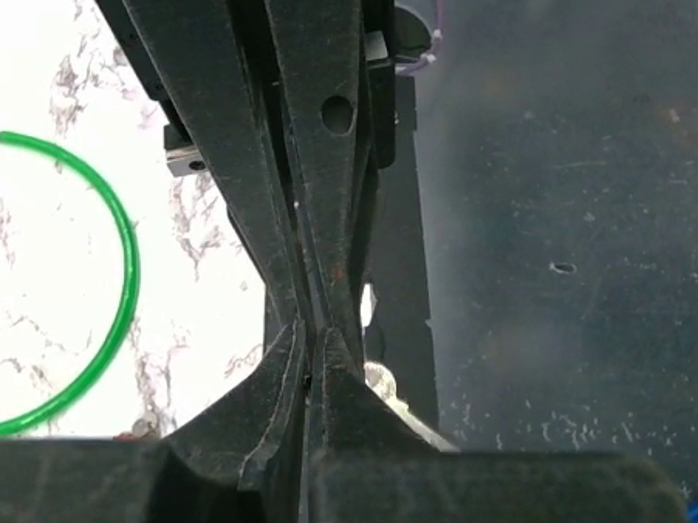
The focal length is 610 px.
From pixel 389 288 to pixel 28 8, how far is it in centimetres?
47.2

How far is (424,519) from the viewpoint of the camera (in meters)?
0.031

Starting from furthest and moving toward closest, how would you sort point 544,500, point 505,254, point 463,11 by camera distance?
point 463,11
point 505,254
point 544,500

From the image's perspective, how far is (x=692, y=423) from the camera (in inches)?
21.50

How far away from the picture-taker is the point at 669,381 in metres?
0.558

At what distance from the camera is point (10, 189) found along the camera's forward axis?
0.547 metres

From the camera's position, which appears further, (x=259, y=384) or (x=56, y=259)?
(x=56, y=259)

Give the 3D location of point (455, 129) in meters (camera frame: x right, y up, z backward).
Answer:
(0.110, 0.136, -0.627)

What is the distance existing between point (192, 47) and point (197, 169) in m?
0.080

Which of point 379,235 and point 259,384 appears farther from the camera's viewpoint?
point 379,235

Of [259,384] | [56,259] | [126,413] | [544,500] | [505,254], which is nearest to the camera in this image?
[544,500]

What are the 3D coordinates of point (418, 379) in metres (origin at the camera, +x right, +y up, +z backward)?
(0.061, -0.103, -0.529)

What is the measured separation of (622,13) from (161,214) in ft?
1.882

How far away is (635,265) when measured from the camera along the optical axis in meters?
0.597

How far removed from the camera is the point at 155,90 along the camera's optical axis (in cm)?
16.5

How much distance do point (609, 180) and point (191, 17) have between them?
22.97 inches

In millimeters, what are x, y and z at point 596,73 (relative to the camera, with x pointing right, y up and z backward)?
(275, 209, -676)

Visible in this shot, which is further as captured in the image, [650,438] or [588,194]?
[588,194]

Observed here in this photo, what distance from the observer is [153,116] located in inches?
23.27

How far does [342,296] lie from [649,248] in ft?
1.759

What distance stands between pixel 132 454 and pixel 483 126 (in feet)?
2.085

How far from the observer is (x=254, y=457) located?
0.073 metres

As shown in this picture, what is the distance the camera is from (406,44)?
2.154 feet
